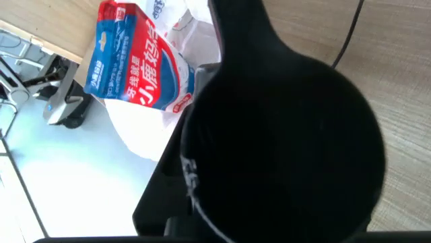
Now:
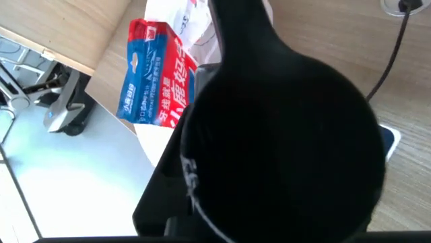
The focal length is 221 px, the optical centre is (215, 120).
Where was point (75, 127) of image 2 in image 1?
[74, 119]
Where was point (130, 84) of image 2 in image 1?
[98, 61]
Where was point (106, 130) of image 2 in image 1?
[104, 123]
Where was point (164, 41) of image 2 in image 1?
[133, 21]
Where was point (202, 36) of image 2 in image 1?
[179, 21]
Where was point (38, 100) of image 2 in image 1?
[38, 94]
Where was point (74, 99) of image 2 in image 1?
[72, 92]
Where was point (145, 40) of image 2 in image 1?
[115, 20]
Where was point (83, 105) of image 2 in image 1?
[81, 98]
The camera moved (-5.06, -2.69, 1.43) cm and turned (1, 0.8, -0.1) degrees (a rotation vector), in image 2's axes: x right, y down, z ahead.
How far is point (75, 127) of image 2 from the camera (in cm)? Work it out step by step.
Match in image 1: (74, 119)
Lens distortion: small
Without the rotation = (74, 119) rotated by (-1, -0.8, 0.1) degrees = (70, 123)
Parallax in x = 70 − 75 = -5 px, too small to triangulate
Estimated depth ≈ 171.8 cm
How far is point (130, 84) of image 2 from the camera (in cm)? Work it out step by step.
Match in image 1: (98, 61)
Lens distortion: small
Without the rotation = (98, 61) rotated by (-1, -0.8, 0.1) degrees = (95, 64)
Parallax in x = 95 − 130 = -35 px
Pixels from centre = 95 − 215 = -120 px
Depth = (focal length × move right − pixels from centre × move ahead) / parallax = (221 × (-5.06) − (-120) × 1.43) / (-35) = (-1118.26 − (-171.6)) / (-35) = -946.66 / (-35) = 27.0 cm
